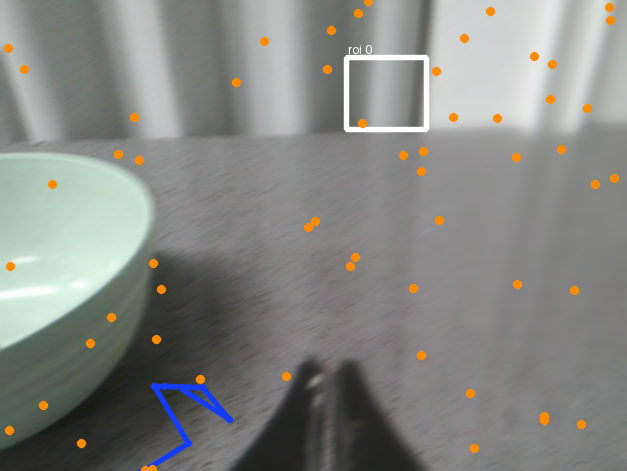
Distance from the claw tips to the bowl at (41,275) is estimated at thirty-one centimetres.
